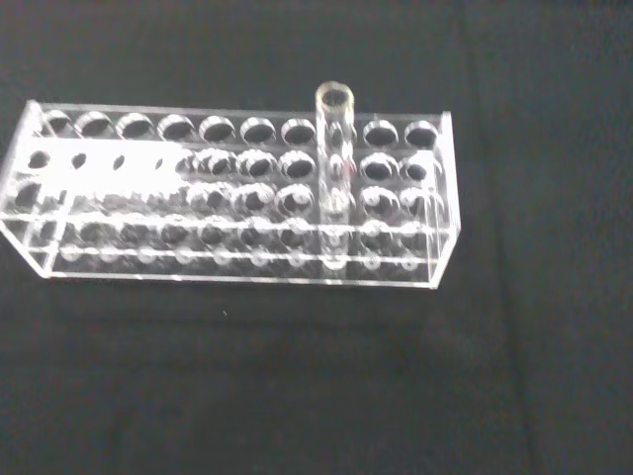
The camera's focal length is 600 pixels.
Would you say point (570, 333) or the test tube at (334, 168) is farther from the camera?
1. the test tube at (334, 168)
2. point (570, 333)
2.

Would you say point (173, 457) or point (215, 59) is farther from the camera?
1. point (173, 457)
2. point (215, 59)
2.

Would you say point (179, 404) or point (519, 206) is farther from the camera?
1. point (519, 206)
2. point (179, 404)
1.

what is distance between the test tube at (334, 168) and point (384, 413)
1. 22.8 cm
2. 14.0 cm
3. 37.1 cm
4. 60.3 cm
2.

Find the depth of point (384, 413).
1. 33.9 cm
2. 48.0 cm
3. 68.0 cm
4. 96.2 cm
1.

Please give distance of point (173, 457) from point (215, 59).
1. 13.8 cm
2. 2.9 cm
3. 30.1 cm
4. 6.3 cm
3.

distance camera point (256, 227)
1. 21.1 cm
2. 35.4 cm
2.

